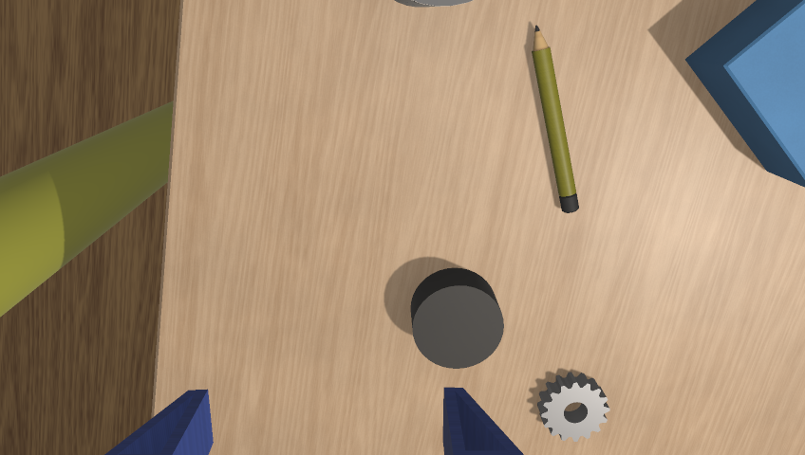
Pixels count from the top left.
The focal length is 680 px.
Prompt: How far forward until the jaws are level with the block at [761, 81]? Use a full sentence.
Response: Projected onto the approach axis, the distance from the fingertips to the block at [761, 81] comes to 21.8 cm.

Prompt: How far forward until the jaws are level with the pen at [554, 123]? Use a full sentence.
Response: Projected onto the approach axis, the distance from the fingertips to the pen at [554, 123] comes to 25.0 cm.

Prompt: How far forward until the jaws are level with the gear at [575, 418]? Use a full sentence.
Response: Projected onto the approach axis, the distance from the fingertips to the gear at [575, 418] comes to 25.3 cm.

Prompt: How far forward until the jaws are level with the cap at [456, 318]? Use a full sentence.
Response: Projected onto the approach axis, the distance from the fingertips to the cap at [456, 318] comes to 23.3 cm.

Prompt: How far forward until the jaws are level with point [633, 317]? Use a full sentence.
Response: Projected onto the approach axis, the distance from the fingertips to point [633, 317] comes to 26.0 cm.

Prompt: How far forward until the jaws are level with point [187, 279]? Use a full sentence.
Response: Projected onto the approach axis, the distance from the fingertips to point [187, 279] comes to 25.6 cm.

